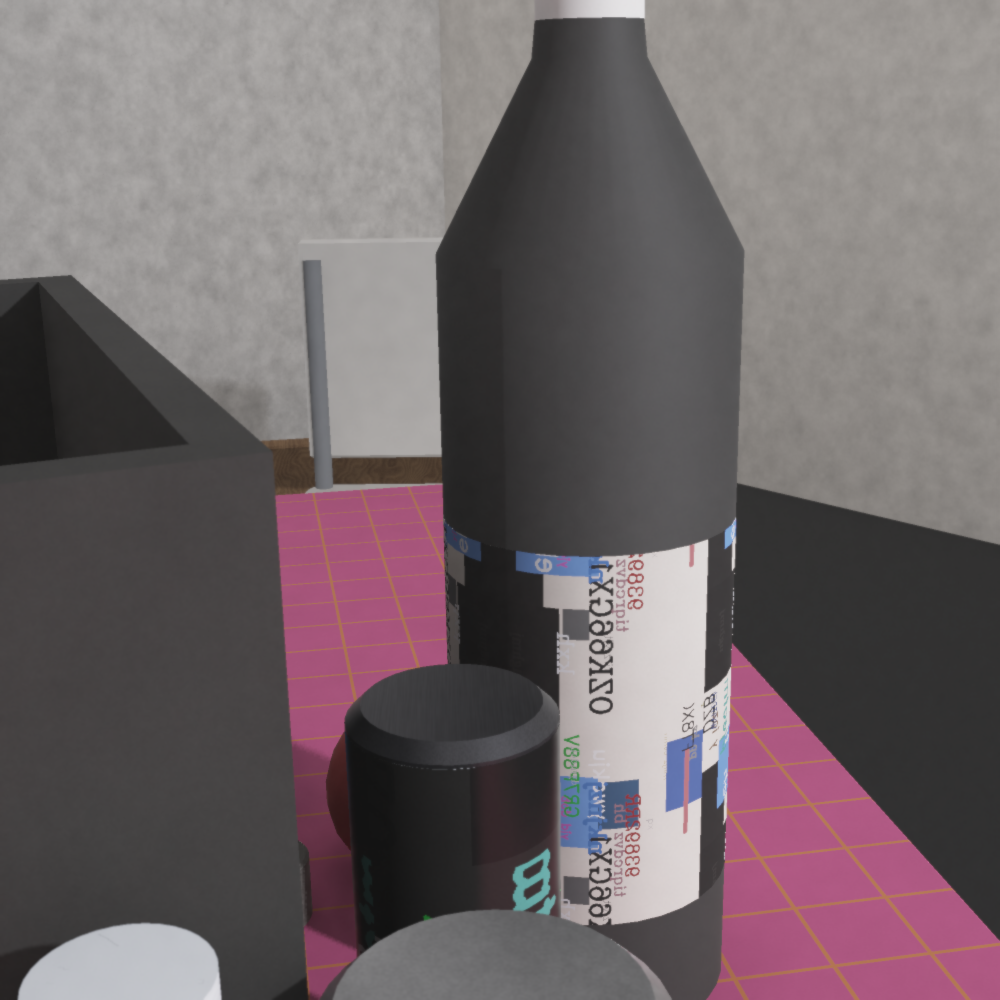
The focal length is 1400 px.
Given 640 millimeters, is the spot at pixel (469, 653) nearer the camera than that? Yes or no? Yes
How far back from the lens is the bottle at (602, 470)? 375 millimeters
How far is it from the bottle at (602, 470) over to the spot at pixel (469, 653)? 73 millimeters
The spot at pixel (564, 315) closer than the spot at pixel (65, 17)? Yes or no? Yes
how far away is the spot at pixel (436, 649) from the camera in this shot 721 millimeters
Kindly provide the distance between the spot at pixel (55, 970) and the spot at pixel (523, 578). 193 millimeters
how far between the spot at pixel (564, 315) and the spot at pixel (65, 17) 3563 millimeters
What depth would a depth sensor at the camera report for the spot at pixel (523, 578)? 389 millimeters
